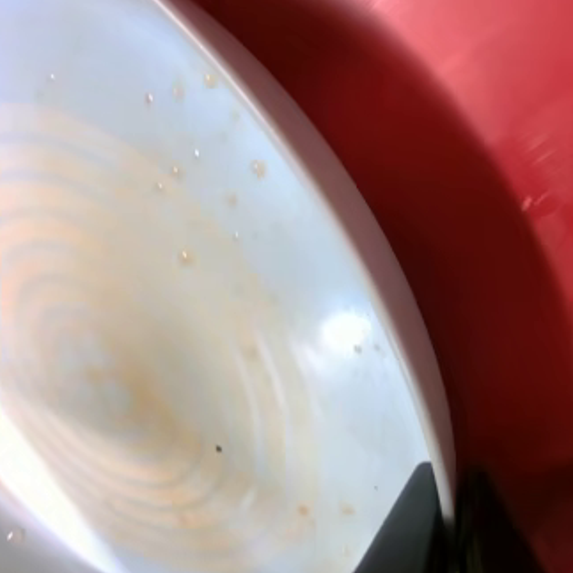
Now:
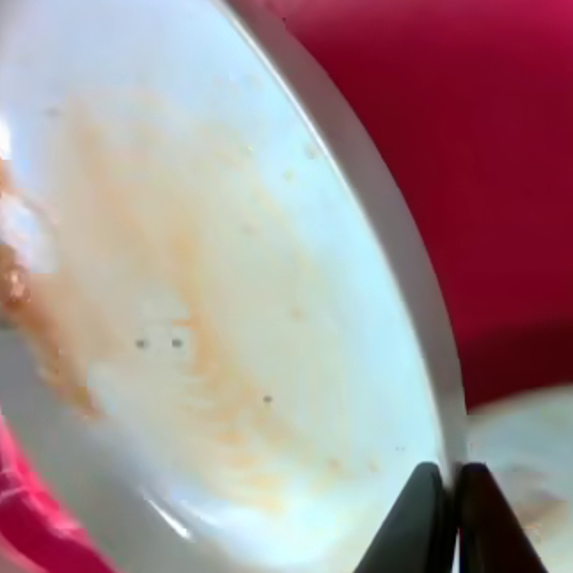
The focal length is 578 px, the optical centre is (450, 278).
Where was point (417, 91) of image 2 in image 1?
out of view
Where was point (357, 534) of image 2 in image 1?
out of view
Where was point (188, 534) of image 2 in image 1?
out of view
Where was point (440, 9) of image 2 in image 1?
out of view
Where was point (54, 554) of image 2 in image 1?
out of view
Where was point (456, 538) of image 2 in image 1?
on the gripper
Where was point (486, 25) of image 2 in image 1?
out of view
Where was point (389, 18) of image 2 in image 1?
out of view
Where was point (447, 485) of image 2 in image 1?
on the gripper
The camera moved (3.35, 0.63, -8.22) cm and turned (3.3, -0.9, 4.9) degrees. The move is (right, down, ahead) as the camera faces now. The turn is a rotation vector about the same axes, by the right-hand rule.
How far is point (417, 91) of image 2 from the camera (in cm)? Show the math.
Match in image 1: out of view, so can't triangulate
Depth by eye ~ 14.8 cm
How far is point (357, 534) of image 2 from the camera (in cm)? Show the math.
Match in image 1: out of view, so can't triangulate
Depth by eye ~ 12.2 cm
